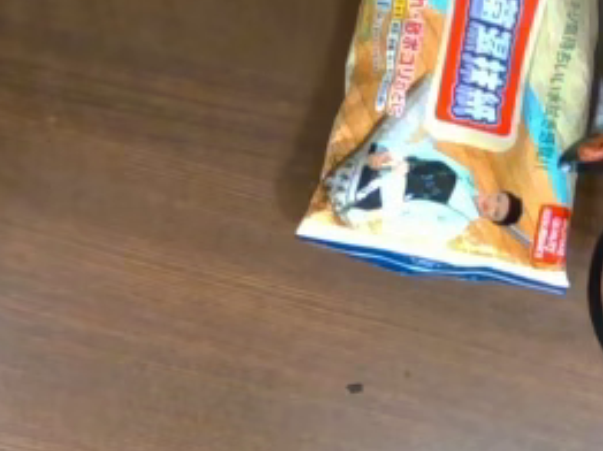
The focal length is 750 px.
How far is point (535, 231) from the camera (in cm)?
35.9
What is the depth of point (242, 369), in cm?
38.2
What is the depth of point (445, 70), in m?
0.345
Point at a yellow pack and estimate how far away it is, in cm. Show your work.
Pixel: (443, 199)
Edges: (359, 17), (591, 67)
Apparent size = √((591 − 359)² + (67 − 17)²) = 237 px
Real size ≈ 11.7 cm
Distance from the camera = focal length × real size ÷ apparent size = 750 × 11.7 ÷ 237 = 37.0 cm
